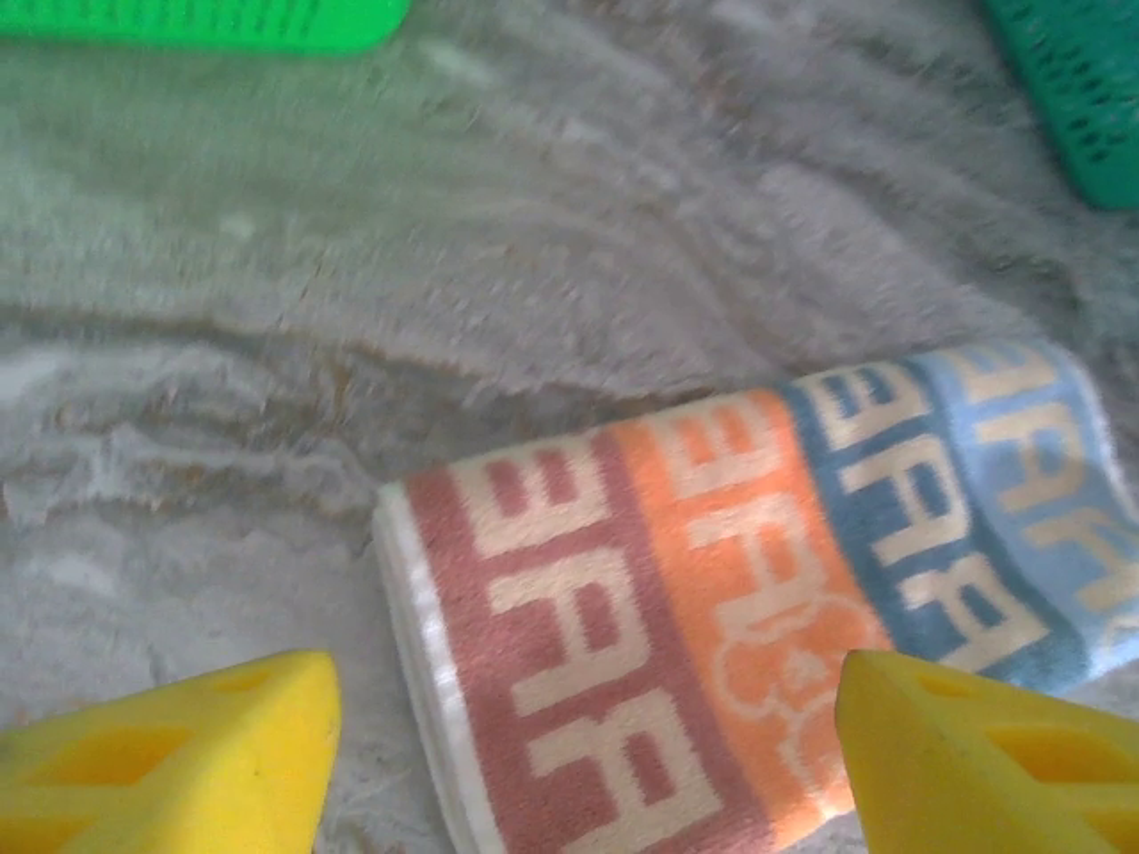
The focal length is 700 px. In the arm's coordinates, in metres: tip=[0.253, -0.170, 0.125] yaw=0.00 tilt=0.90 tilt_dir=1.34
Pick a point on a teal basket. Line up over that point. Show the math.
Teal basket: at (1074, 48)
Where the gripper would land: (486, 714)
Offset right in the picture ≈ 0.272 m
Offset up in the picture ≈ 0.306 m
Picture right, in the arm's axes = (cos(yaw), sin(yaw)) = (cos(0.00), sin(0.00)) = (1.000, 0.000)
Picture up, in the arm's axes = (-sin(yaw), cos(yaw)) = (0.000, 1.000)
Move = offset right × picture right + offset up × picture up = 0.272 × (1.000, 0.000) + 0.306 × (0.000, 1.000) = (0.272, 0.306) m
Target = tip + move = (0.253, -0.170) + (0.272, 0.306) = (0.525, 0.136) m
Length of the move = √(0.272² + 0.306²) = 0.409 m
Lined up to begin with (within 0.02 m)? 0.409 ≥ 0.02, so no
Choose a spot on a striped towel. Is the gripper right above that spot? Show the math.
Striped towel: at (634, 600)
Where the gripper would land: (486, 714)
Offset right in the picture ≈ 0.040 m
Offset up in the picture ≈ 0.030 m
Picture right, in the arm's axes = (cos(yaw), sin(yaw)) = (cos(0.00), sin(0.00)) = (1.000, 0.000)
Picture up, in the arm's axes = (-sin(yaw), cos(yaw)) = (0.000, 1.000)
Move = offset right × picture right + offset up × picture up = 0.040 × (1.000, 0.000) + 0.030 × (0.000, 1.000) = (0.040, 0.030) m
Target = tip + move = (0.253, -0.170) + (0.040, 0.030) = (0.293, -0.140) m
Length of the move = √(0.040² + 0.030²) = 0.050 m
Lined up (within 0.02 m)? 0.050 ≥ 0.02, so no
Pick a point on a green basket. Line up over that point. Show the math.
Green basket: at (333, 31)
Where the gripper would land: (486, 714)
Offset right in the picture ≈ -0.067 m
Offset up in the picture ≈ 0.224 m
Picture right, in the arm's axes = (cos(yaw), sin(yaw)) = (cos(0.00), sin(0.00)) = (1.000, 0.000)
Picture up, in the arm's axes = (-sin(yaw), cos(yaw)) = (0.000, 1.000)
Move = offset right × picture right + offset up × picture up = -0.067 × (1.000, 0.000) + 0.224 × (0.000, 1.000) = (-0.067, 0.224) m
Target = tip + move = (0.253, -0.170) + (-0.067, 0.224) = (0.186, 0.054) m
Length of the move = √((-0.067)² + 0.224²) = 0.234 m
Lined up to begin with (within 0.02 m)? 0.234 ≥ 0.02, so no
